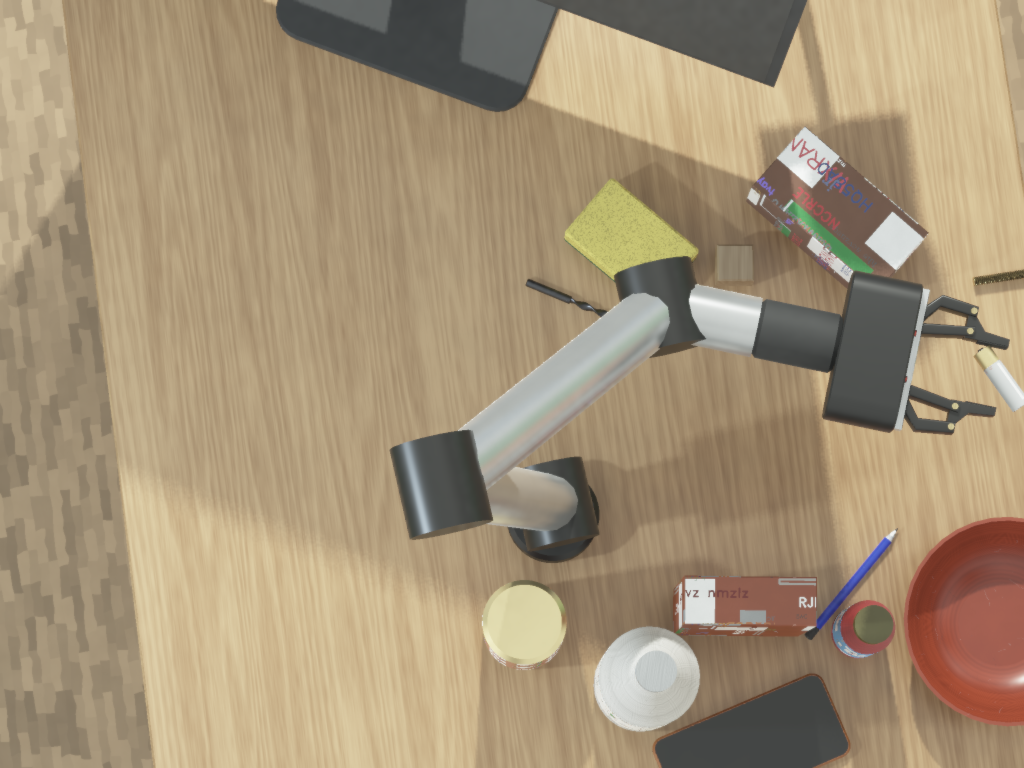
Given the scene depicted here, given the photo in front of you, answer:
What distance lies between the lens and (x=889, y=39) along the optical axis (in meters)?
2.931

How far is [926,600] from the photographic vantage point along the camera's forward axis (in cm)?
285.7

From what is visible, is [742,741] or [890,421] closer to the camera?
[890,421]

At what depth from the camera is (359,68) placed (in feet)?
9.604

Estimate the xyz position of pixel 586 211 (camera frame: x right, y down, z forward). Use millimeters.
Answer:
(61, -141, 2880)

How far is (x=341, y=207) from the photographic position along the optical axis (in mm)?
2914

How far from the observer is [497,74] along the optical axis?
2.917m

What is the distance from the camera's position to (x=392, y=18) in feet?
9.587

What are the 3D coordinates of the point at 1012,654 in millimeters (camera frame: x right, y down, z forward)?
(406, 219, 2868)

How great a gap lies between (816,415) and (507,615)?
329 millimetres

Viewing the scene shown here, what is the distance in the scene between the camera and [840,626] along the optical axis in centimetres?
279.3

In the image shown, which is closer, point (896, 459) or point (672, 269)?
point (672, 269)

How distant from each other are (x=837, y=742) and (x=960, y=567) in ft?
0.570

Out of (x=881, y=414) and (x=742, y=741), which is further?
(x=742, y=741)

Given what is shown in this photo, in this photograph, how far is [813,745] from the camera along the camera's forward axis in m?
2.855

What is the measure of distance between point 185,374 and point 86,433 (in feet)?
3.095

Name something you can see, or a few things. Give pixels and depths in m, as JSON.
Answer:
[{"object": "battery", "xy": [1000, 377], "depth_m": 2.549}]

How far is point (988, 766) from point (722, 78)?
60.5 cm
